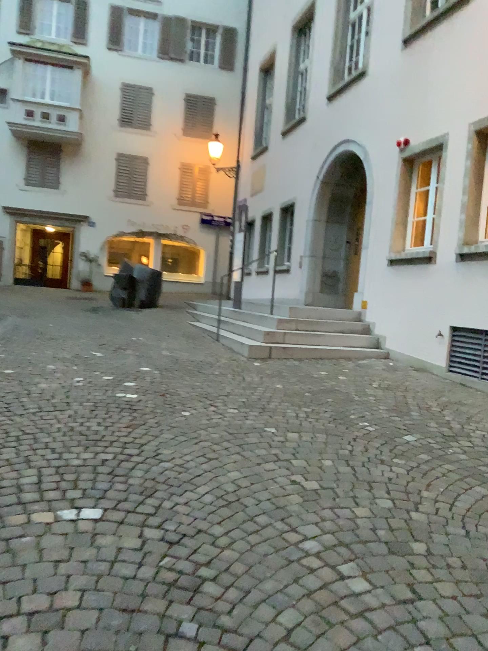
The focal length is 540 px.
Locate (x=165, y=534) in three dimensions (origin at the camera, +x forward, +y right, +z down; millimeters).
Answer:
(2480, -360, 996)

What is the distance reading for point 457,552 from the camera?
8.24ft

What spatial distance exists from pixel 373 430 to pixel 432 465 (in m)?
0.69

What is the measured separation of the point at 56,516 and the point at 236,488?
3.22ft

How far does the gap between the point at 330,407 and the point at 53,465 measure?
2.50m

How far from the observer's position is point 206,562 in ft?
7.50

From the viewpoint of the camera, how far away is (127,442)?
11.7ft

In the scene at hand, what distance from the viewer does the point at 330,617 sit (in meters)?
2.01

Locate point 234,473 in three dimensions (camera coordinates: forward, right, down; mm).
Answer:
(3234, -55, 931)

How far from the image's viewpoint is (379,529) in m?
2.68

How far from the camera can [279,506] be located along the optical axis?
285cm

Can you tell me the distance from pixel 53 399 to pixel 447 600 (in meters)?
3.24

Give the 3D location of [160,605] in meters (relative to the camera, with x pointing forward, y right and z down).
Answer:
(1.98, -0.31, 1.06)

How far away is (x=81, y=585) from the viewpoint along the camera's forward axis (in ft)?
6.74

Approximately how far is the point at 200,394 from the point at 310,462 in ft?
5.39

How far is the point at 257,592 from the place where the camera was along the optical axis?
2.11 m

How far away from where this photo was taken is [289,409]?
4.61m
